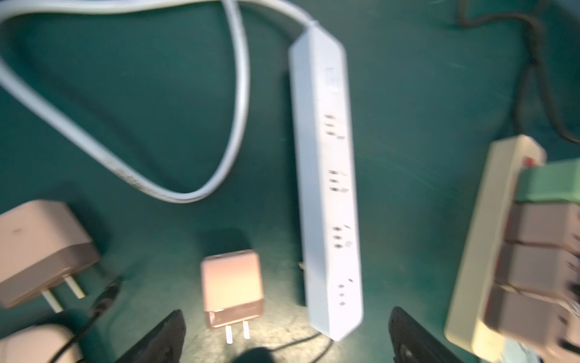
Aligning the claw with the white power strip located at <326, 204> in the gripper frame takes 1.2 inches to the right and 0.5 inches up.
Along the gripper's pointing direction, the pink plastic charger lies ahead of the fingertips by 1.5 inches.
The camera is separated from the white power strip located at <326, 204> by 6.2 inches.
From the end effector fingertips to the cream power strip located at <481, 251> it is 10.1 inches.
Relative to my fingers, the pink plastic charger is on my left.
